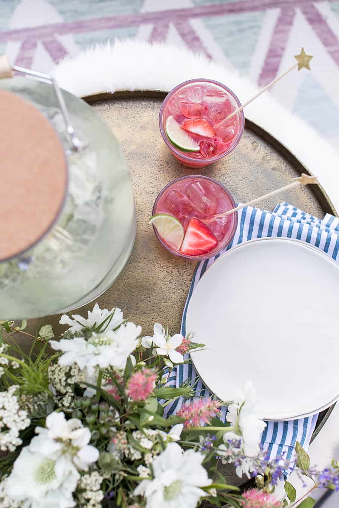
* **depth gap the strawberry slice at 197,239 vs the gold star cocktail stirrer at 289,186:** 91 millimetres.
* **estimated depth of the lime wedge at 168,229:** 659 millimetres.
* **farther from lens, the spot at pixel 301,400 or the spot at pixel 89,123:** The spot at pixel 301,400.
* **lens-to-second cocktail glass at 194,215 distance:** 672 millimetres.
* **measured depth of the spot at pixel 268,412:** 673 millimetres.
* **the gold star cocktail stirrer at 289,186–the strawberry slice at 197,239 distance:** 128 millimetres.
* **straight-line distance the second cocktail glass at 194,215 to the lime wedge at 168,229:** 34 millimetres.
